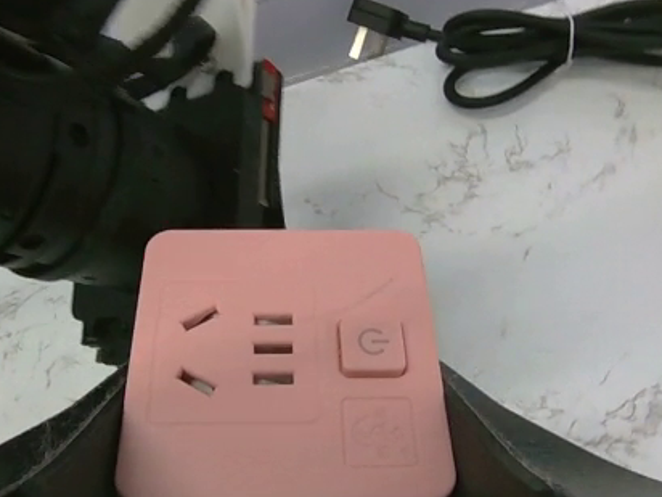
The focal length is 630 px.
Q1. Guess how far point (x=42, y=325) is from the lens. Use cm.
A1. The depth is 33.5 centimeters.

Q2. What's the distance to point (x=598, y=44) from the camera position? Use cm.
A2. Estimated at 37.2 centimeters.

Q3. What distance is point (x=433, y=282) from the camera at? Use cm.
A3. Roughly 33.0 centimeters from the viewpoint.

Q4. Point (x=532, y=227) is how far from the camera? Use cm.
A4. About 34.2 centimeters.

Q5. How far away from the viewer does point (x=318, y=460) sit? Use cm.
A5. Depth: 10.7 centimeters.

Q6. How much distance separates the camera from point (x=640, y=343)? Use cm.
A6. 30.4 centimeters from the camera.

